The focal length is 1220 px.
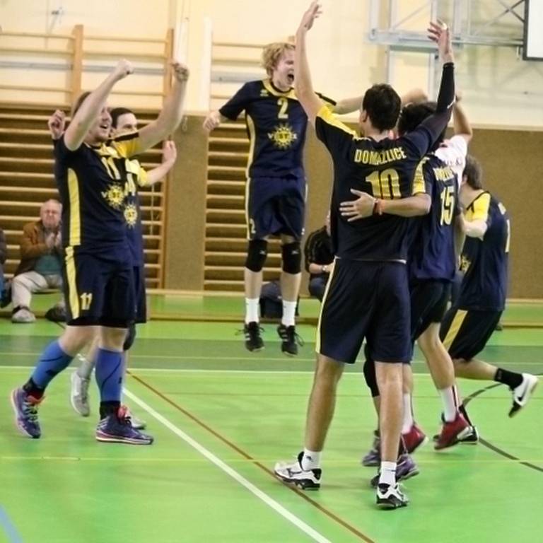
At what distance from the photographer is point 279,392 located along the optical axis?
30.0ft

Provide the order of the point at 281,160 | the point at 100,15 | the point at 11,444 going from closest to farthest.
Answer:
1. the point at 11,444
2. the point at 281,160
3. the point at 100,15

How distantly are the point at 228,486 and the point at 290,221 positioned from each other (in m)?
3.20

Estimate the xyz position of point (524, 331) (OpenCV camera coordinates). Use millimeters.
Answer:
(2952, 696, 14211)

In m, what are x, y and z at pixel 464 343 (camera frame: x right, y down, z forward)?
(1.23, 0.46, 7.77)

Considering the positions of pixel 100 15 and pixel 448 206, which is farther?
pixel 100 15

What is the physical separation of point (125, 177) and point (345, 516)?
99.4 inches

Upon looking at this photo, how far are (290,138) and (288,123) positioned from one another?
0.35 feet

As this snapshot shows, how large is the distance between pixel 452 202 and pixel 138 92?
1033 centimetres

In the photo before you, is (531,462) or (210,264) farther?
(210,264)

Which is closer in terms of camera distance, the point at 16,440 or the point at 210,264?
the point at 16,440

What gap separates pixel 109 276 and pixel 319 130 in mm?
1668

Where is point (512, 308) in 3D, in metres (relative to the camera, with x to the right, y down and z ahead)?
(3.31, 0.51, 16.72)

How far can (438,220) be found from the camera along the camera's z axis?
6578mm

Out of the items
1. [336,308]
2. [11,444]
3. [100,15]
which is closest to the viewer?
[336,308]

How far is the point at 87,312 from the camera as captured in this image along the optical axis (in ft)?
22.3

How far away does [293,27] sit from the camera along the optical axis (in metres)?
17.2

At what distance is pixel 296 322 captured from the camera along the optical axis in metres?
13.8

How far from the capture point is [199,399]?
8.67 metres

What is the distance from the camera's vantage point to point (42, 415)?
25.7ft

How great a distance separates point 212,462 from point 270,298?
719 centimetres

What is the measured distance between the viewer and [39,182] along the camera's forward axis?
54.0ft

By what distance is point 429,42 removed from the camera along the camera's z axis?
17234 mm
